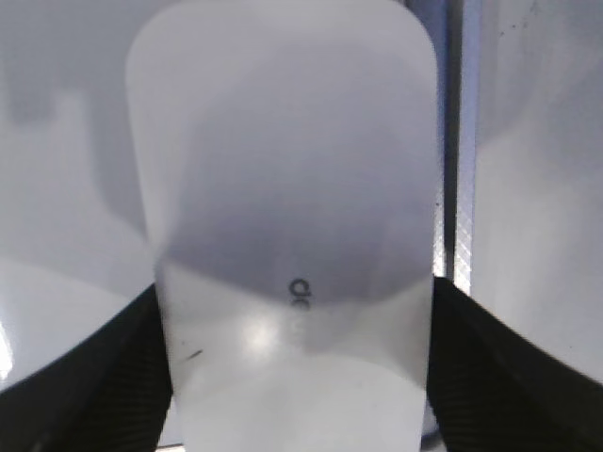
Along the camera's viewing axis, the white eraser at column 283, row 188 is 9.3 centimeters out.
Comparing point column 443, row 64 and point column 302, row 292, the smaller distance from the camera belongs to point column 302, row 292.
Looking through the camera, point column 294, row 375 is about 10.7 centimeters away.
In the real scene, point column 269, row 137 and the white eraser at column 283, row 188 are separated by 1.0 centimeters, point to point.
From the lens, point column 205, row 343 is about 10.3 centimeters away.
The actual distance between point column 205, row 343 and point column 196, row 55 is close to 6.1 centimeters.
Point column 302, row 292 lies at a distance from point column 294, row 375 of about 2.2 centimeters.
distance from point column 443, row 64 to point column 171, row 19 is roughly 7.0 centimeters
